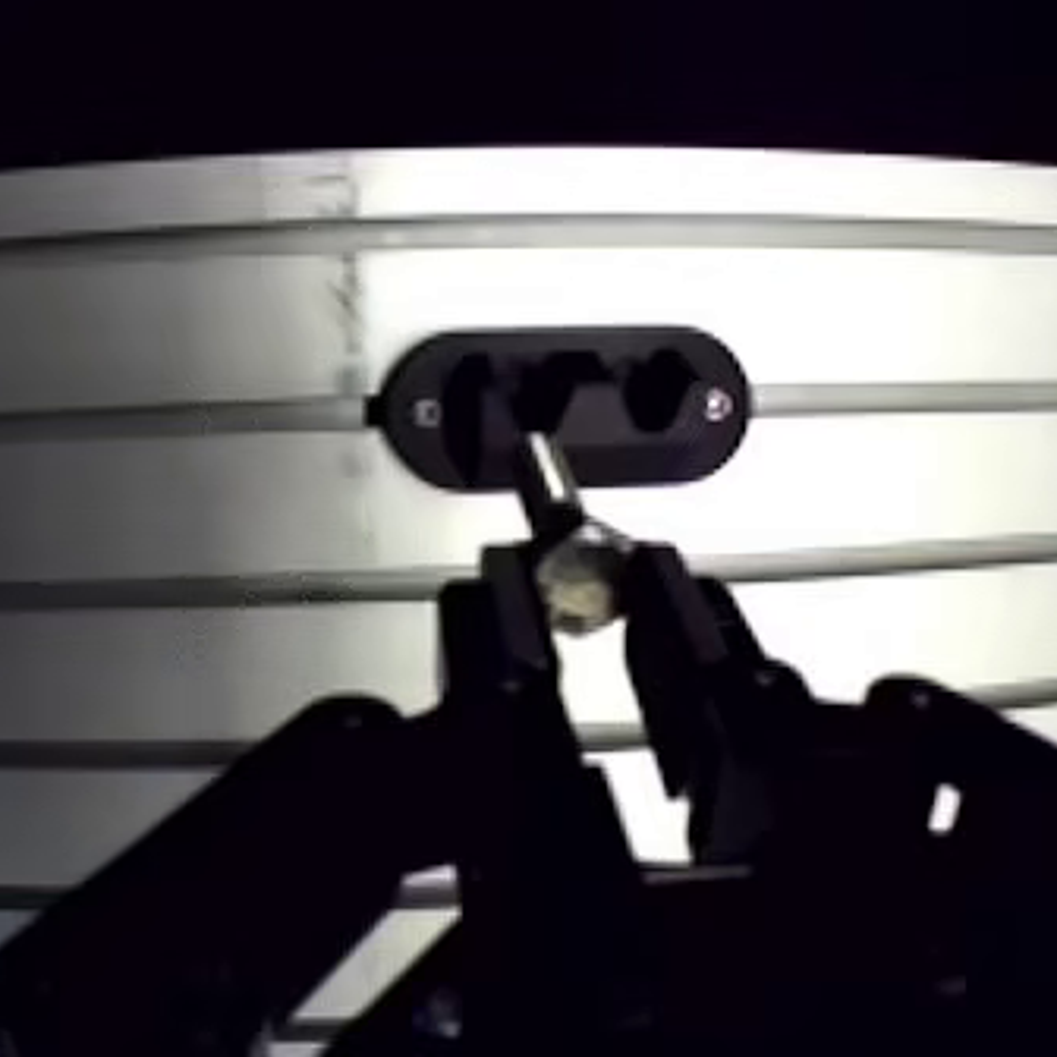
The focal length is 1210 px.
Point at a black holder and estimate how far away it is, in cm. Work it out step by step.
Location: (693, 441)
Endpoints: (366, 410), (750, 410)
Apparent size = 750 - 366 = 384 px
Physical size ~ 10.8 cm
Depth = focal length * physical size / apparent size = 1210 * 10.8 / 384 = 34.0 cm
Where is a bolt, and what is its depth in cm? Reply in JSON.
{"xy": [558, 514], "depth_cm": 18.7}
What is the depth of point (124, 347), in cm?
33.5
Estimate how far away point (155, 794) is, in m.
0.353
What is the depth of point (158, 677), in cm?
34.7
